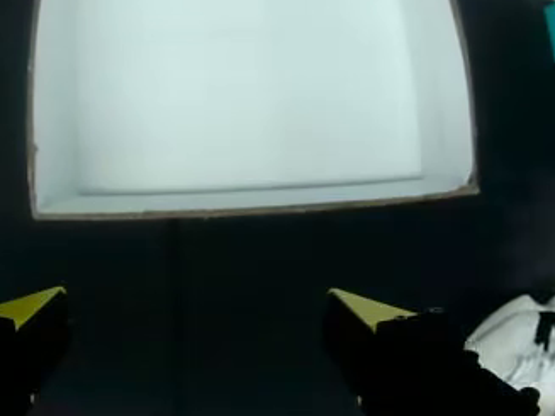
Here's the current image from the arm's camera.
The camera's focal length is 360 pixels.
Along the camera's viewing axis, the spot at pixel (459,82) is 29.9 centimetres out.
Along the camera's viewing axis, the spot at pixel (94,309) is 33.5 centimetres out.
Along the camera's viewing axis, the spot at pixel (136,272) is 34.0 centimetres out.
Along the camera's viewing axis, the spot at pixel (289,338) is 38.4 centimetres out.
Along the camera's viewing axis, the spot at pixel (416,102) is 38.0 centimetres out.
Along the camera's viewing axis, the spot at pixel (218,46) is 32.7 centimetres out.
